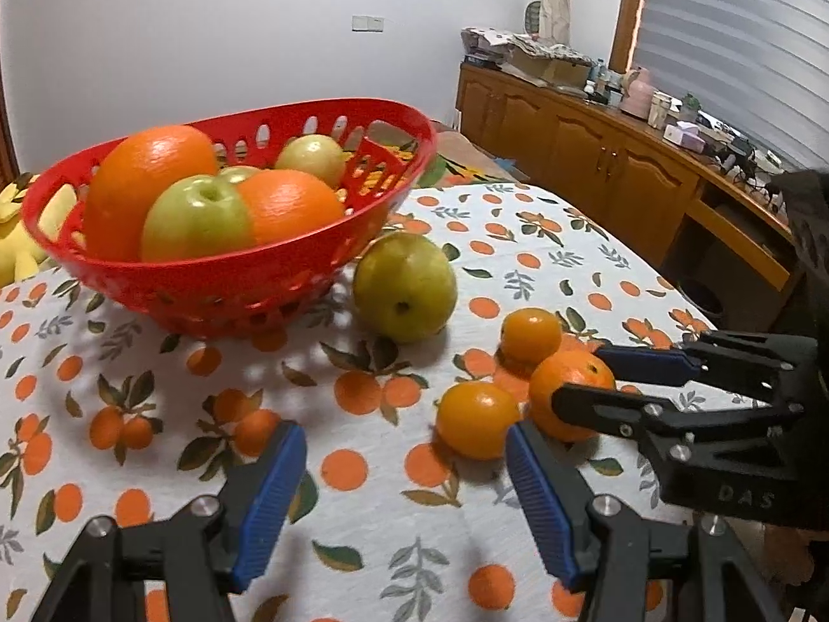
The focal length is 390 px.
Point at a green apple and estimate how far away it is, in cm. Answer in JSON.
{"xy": [403, 287], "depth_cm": 19.1}
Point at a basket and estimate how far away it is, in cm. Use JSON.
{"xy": [254, 290], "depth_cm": 15.5}
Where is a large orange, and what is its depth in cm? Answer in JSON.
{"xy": [149, 161], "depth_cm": 14.7}
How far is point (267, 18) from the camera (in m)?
1.349
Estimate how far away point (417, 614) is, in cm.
12.2
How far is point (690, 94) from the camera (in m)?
1.081
